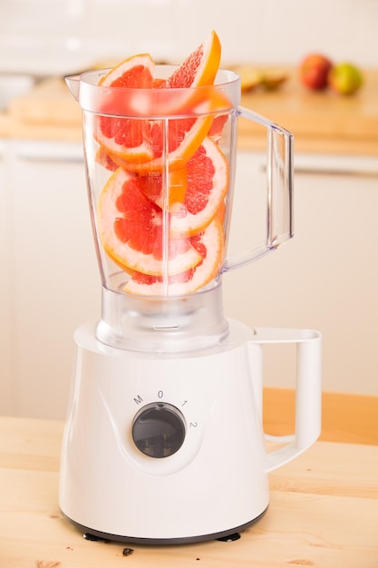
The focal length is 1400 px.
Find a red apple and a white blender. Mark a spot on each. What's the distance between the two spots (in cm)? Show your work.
Red apple: pixel (315, 71), depth ≈ 274.1 cm
White blender: pixel (172, 323), depth ≈ 115.5 cm
Offset across the image ≈ 52.0 cm
Depth offset = 274.1 - 115.5 = 158.6 cm
Total distance = sqrt(offset across the image^2 + depth offset^2) = sqrt(52.0^2 + 158.6^2) = 166.9 cm
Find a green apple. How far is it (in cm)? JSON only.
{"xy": [345, 78], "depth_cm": 266.2}
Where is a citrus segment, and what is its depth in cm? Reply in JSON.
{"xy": [139, 230], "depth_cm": 116.2}
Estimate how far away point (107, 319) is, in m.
1.182
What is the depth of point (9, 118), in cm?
250.3
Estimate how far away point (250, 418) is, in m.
1.183
